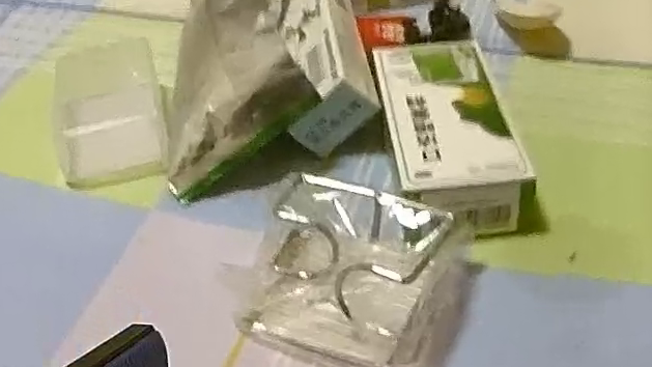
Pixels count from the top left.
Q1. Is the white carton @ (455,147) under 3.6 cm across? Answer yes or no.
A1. No

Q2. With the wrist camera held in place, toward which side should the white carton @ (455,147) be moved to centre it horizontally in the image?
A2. Left

